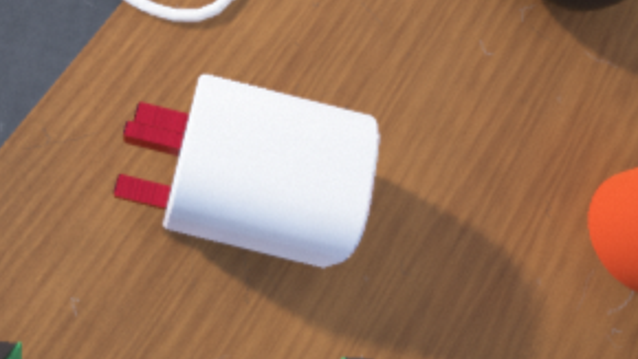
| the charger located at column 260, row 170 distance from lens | 15.4 cm. |
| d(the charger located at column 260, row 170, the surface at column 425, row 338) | 8.1 cm. |
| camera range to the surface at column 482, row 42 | 23.0 cm. |
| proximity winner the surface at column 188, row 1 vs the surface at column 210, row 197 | The surface at column 210, row 197. |
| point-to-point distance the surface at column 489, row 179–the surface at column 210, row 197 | 10.4 cm. |
